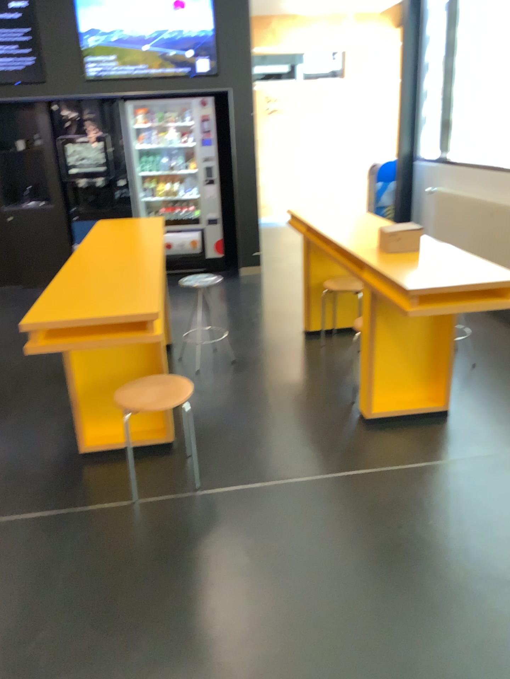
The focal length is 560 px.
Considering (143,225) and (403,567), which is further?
(143,225)

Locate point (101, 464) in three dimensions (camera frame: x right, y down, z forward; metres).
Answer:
(-0.76, 0.66, 2.78)

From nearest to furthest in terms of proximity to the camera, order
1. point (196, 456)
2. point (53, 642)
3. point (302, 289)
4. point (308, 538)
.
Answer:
point (53, 642)
point (308, 538)
point (196, 456)
point (302, 289)

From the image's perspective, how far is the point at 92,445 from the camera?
112 inches

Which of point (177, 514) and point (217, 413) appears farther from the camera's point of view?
point (217, 413)

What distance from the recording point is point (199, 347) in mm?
4145

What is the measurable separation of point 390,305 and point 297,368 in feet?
3.43

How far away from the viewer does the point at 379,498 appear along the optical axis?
7.96 ft

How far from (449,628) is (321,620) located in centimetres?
41

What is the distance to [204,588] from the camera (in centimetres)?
200

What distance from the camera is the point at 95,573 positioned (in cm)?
209

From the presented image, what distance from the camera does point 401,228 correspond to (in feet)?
9.59

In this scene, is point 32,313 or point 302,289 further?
point 302,289

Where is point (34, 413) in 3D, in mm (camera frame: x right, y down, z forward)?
(-1309, 489, 3348)

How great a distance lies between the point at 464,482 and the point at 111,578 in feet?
5.09

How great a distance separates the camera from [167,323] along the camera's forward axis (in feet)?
15.0

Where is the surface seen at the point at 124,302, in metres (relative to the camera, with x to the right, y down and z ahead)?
(-0.53, -0.12, 2.30)

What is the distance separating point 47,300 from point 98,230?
1658mm

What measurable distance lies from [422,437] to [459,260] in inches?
36.3

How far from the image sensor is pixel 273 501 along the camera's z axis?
96.3 inches

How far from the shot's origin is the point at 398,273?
256cm

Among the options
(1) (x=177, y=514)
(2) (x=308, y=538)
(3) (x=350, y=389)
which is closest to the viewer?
(2) (x=308, y=538)

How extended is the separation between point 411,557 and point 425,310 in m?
0.97
